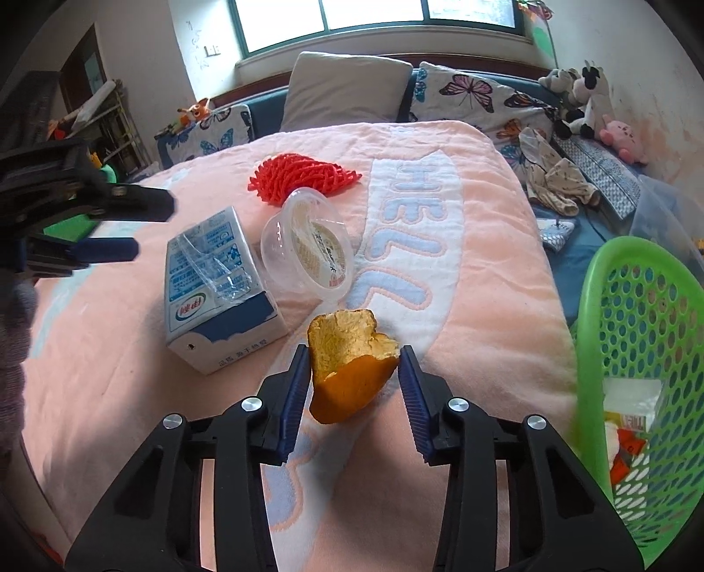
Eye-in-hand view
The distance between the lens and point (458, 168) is 26cm.
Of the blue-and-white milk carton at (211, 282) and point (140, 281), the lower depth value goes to the blue-and-white milk carton at (211, 282).
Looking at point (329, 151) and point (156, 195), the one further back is point (329, 151).
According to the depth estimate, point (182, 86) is 104cm from the camera.
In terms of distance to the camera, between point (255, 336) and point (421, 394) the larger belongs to point (255, 336).
